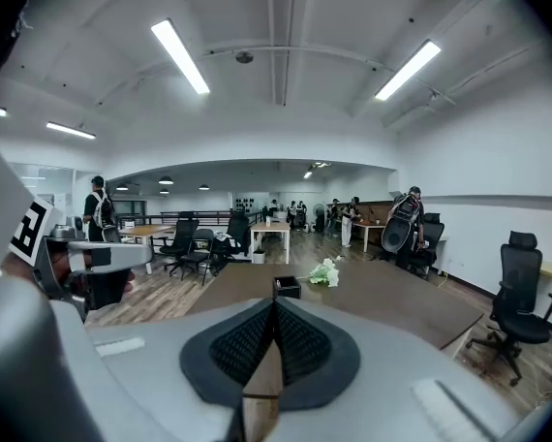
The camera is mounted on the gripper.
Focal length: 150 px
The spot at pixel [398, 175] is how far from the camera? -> 285.2 centimetres
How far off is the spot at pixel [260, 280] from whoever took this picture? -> 78.6 centimetres
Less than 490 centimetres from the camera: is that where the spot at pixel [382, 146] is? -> Yes
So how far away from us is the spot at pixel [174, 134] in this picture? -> 276.4 centimetres
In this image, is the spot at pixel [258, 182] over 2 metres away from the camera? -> Yes
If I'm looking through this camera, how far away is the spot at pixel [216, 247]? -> 240.6 centimetres
